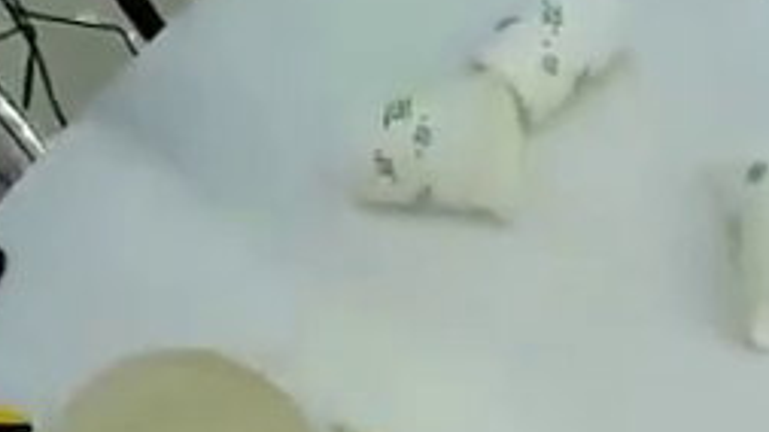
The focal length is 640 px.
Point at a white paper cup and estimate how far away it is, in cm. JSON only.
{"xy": [448, 147], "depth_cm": 30.8}
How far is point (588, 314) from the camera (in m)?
0.28
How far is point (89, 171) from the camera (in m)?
0.48
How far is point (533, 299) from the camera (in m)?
0.30
